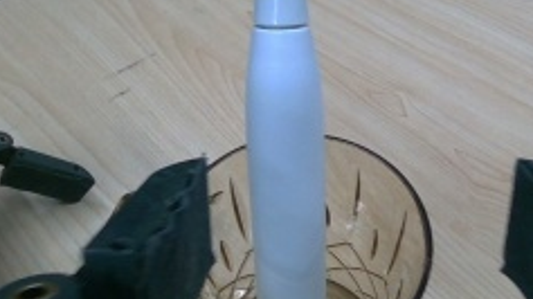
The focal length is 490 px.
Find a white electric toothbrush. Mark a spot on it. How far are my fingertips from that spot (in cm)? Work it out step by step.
Where the fingertips would meet: at (357, 187), depth ≈ 11.2 cm
White electric toothbrush: at (284, 86), depth ≈ 13.2 cm
Forward = object depth - fingertip depth = 13.2 - 11.2 = 2.0 cm
Right of the fingertips ≈ -1.8 cm
Down from the fingertips ≈ -2.6 cm
Straight-line distance = √(forward² + right² + down²) = √(2.0² + (-1.8)² + (-2.6)²) = 3.7 cm
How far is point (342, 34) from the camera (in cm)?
35.9
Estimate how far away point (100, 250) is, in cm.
6.5
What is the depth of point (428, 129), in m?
0.30
